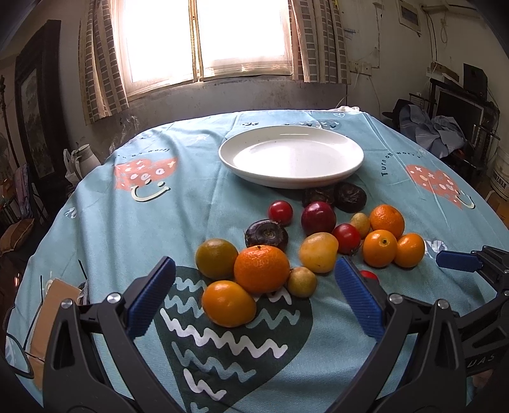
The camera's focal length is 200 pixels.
**The large dark-red fruit at (318, 217) is how far from the small red tomato at (280, 211)? Give it in m.**
About 0.045 metres.

**Compared to 0.026 metres, is the orange fruit at (262, 267) wider?**
Yep.

**Any idea how far the small yellow fruit at (301, 284) is from the orange fruit at (262, 267)? Give it in m.**
About 0.035 metres.

